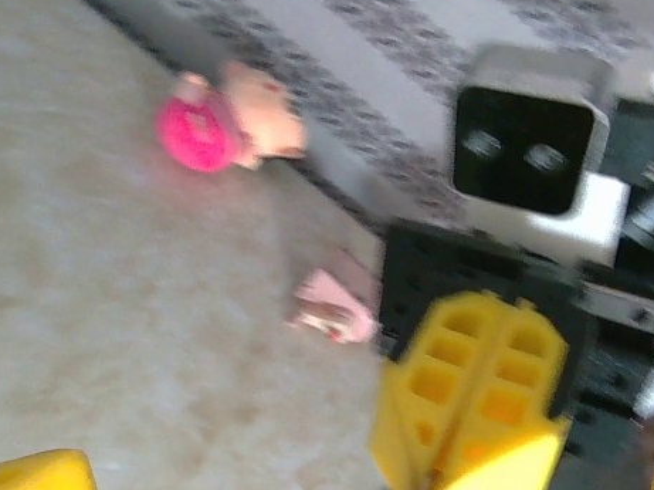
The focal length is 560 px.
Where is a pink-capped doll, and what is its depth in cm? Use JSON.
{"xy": [240, 124], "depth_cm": 62.5}
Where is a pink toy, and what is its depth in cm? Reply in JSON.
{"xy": [338, 296], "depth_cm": 57.7}
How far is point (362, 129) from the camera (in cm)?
75.6
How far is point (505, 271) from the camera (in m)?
0.186
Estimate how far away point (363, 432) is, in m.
0.552
